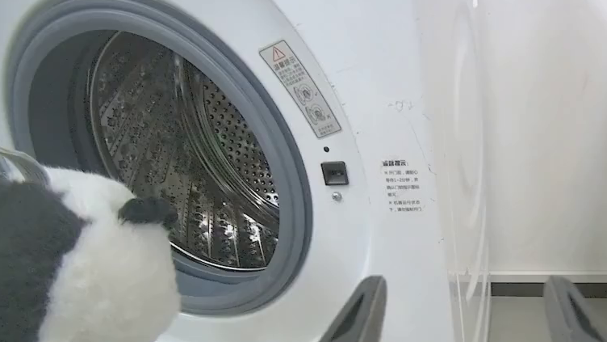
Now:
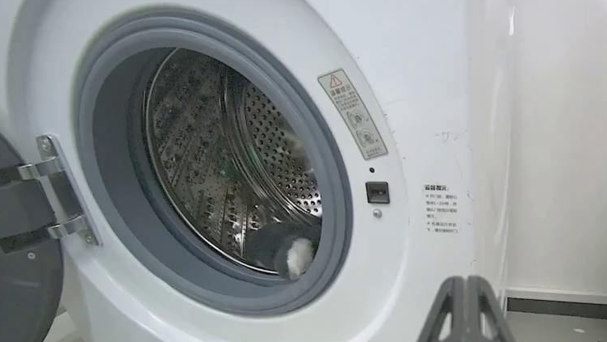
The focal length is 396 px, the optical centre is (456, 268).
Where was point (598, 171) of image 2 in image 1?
[574, 147]
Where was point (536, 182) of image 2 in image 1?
[512, 162]
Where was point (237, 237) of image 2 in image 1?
[204, 236]
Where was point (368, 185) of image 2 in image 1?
[324, 166]
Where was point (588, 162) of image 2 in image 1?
[564, 138]
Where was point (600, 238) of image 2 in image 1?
[581, 216]
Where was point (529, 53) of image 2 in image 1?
[496, 28]
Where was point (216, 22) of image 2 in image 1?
out of view
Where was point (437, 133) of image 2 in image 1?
[390, 102]
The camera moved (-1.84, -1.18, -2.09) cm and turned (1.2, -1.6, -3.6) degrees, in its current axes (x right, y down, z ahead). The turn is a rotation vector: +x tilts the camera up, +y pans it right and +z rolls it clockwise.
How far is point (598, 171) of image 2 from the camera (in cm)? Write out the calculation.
Match in image 1: (574, 147)
Lens distortion: small
Corrected for the turn = (574, 147) rotated by (-1.2, 1.6, 3.6) degrees = (593, 163)
Disparity in y = 163 - 171 = -8 px, too small to triangulate
Depth by eye ≈ 82.3 cm
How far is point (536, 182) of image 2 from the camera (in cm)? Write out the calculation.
Match in image 1: (512, 162)
Lens distortion: small
Corrected for the turn = (512, 162) rotated by (-1.2, 1.6, 3.6) degrees = (529, 174)
Disparity in y = 174 - 182 = -8 px, too small to triangulate
Depth by eye ≈ 86.5 cm
